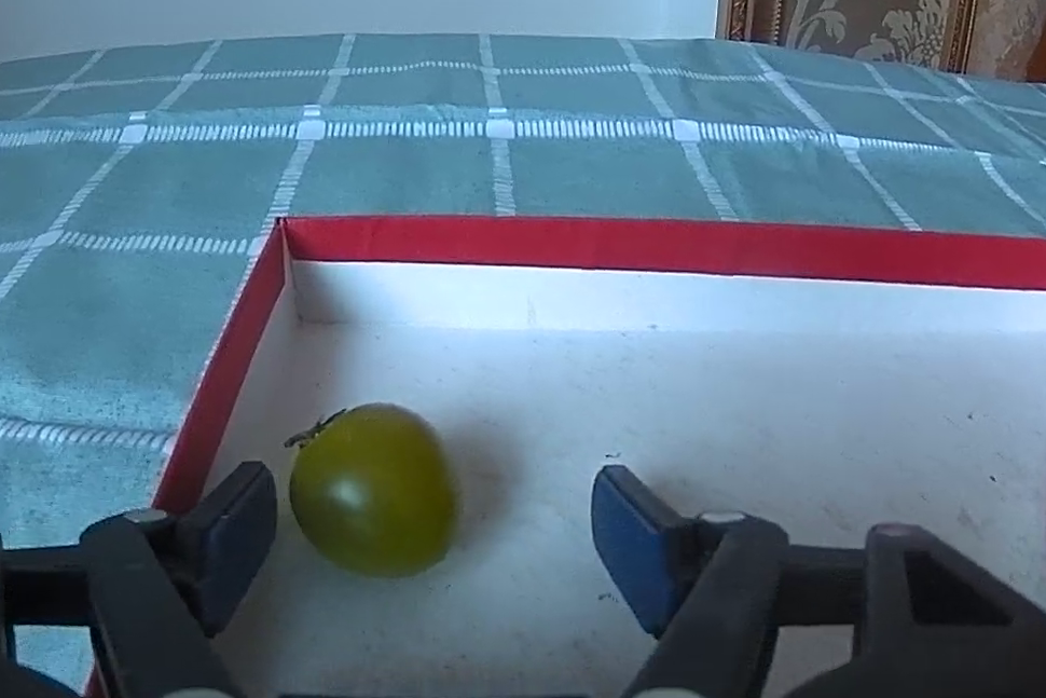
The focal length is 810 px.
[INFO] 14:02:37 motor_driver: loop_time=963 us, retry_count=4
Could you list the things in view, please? Green tomato-like fruit, red-rimmed white box, gripper fingers, checked cloth, patterned panel, pale wall.
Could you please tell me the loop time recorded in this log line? The recorded loop time is 963 us.
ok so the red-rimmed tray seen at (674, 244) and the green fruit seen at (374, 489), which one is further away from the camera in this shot The red-rimmed tray
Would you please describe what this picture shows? A gripper's two dark fingers are open around a round green fruit in a white box with a red rim, which rests on a checked cloth.
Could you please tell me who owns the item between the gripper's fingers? Sorry, the photo can't show that.
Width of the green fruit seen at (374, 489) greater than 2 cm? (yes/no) Yes
